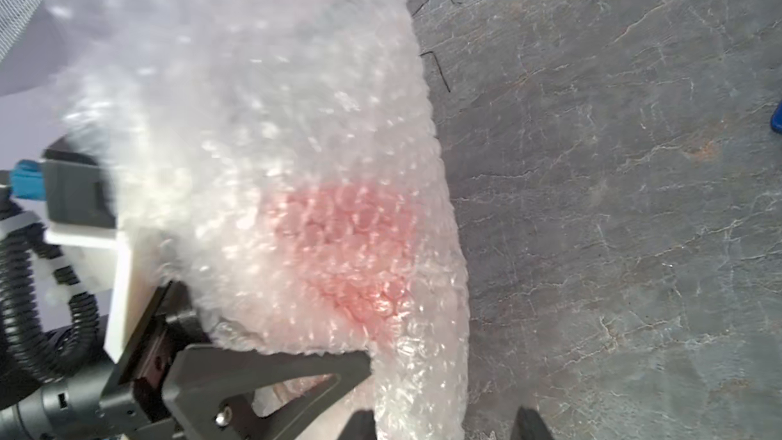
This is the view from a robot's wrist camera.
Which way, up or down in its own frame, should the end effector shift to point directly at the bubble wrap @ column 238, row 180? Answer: Up.
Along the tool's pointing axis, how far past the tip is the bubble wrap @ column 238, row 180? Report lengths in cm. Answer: 7.3 centimeters.
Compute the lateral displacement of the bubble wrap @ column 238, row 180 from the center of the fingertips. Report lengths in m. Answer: Left by 0.071 meters.
